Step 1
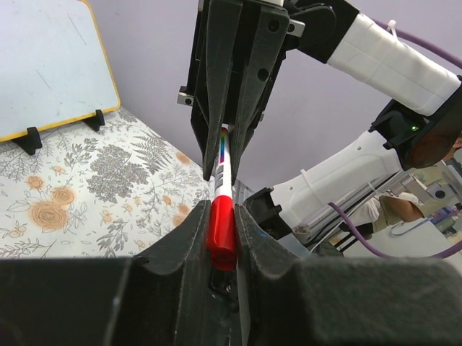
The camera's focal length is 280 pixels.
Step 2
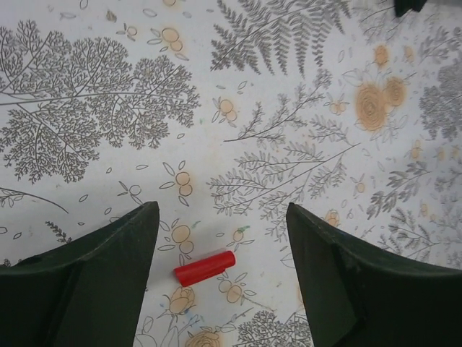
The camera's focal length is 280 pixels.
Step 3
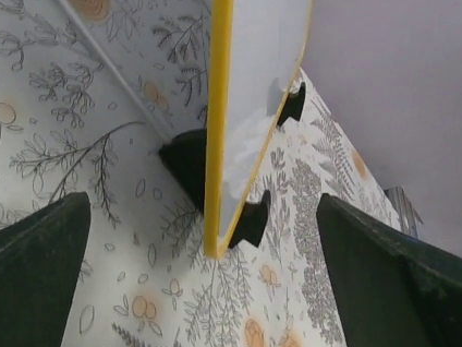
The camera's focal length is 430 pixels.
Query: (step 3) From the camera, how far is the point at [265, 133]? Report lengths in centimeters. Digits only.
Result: 24.9
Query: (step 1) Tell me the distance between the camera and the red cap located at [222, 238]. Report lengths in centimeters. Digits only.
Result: 12.0
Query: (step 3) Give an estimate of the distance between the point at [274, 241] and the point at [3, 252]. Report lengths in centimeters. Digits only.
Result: 21.6
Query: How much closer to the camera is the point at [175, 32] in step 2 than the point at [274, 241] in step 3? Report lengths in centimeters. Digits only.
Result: 10.2
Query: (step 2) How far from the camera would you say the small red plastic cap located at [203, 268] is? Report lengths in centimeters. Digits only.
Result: 18.6
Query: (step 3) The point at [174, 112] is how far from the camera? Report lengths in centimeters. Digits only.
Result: 24.9
